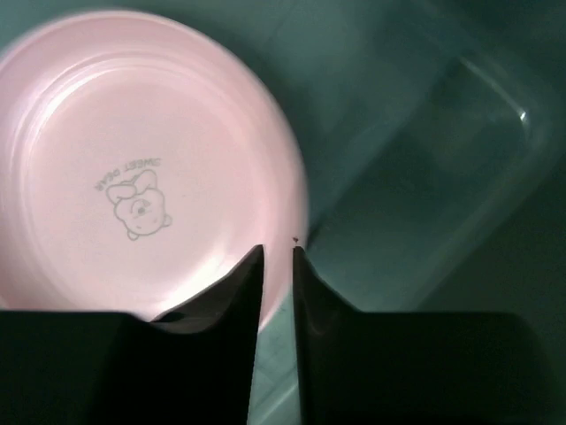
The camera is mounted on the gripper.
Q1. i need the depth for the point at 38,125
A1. 193 mm

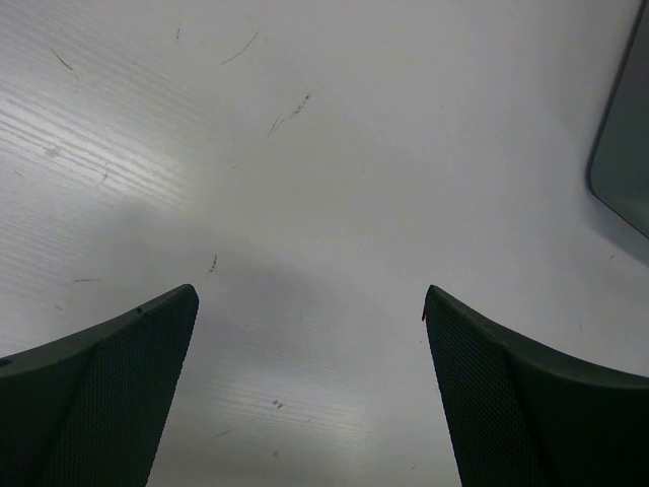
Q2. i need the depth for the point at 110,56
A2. 233 mm

